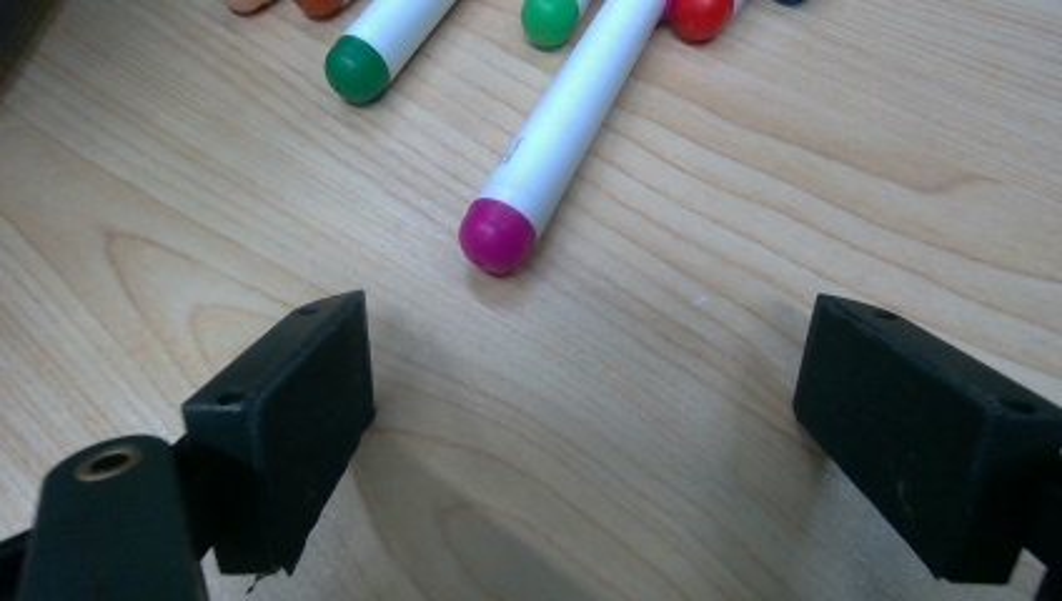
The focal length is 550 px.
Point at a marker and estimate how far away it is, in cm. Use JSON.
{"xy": [502, 226], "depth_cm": 10.7}
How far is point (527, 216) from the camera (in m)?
0.109
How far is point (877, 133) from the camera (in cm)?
13.4
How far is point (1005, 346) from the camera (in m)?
0.108
